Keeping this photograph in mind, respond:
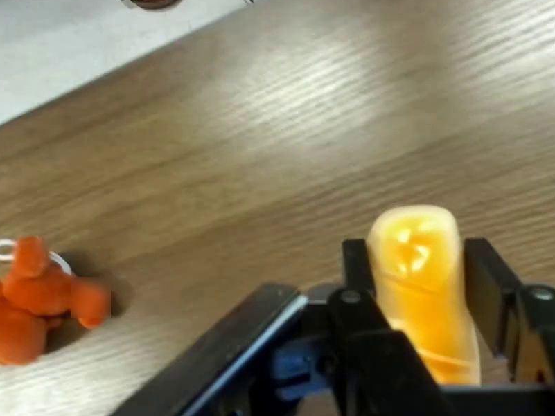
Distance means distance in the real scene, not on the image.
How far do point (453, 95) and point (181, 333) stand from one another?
20.0cm

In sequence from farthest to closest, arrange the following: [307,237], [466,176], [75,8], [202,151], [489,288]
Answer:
[75,8], [202,151], [307,237], [466,176], [489,288]

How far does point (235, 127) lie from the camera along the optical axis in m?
0.293

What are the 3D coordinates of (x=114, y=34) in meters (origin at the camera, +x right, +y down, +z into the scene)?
(-0.338, -0.366, 1.130)

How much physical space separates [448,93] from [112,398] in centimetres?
26.2

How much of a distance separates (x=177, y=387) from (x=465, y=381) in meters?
0.098

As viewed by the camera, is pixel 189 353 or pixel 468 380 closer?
pixel 189 353

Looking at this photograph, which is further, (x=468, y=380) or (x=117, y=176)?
(x=117, y=176)

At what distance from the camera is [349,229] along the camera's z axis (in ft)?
0.876

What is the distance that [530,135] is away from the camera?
0.240 meters

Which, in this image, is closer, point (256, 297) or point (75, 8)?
point (256, 297)

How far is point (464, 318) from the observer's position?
0.155 meters

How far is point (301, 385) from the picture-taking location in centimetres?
11.8

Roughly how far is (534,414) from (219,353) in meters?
0.060

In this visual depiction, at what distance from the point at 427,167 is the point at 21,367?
280 millimetres

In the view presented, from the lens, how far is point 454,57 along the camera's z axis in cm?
25.3

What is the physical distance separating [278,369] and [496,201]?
0.573 ft

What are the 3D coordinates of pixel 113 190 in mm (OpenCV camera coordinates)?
(-97, -11, 319)

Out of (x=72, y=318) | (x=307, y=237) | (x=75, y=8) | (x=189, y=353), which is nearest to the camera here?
(x=189, y=353)

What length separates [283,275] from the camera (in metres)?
0.279

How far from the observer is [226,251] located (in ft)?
0.954

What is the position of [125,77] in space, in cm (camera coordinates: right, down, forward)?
(-9.0, -7.8, 31.9)

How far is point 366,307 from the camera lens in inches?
4.69
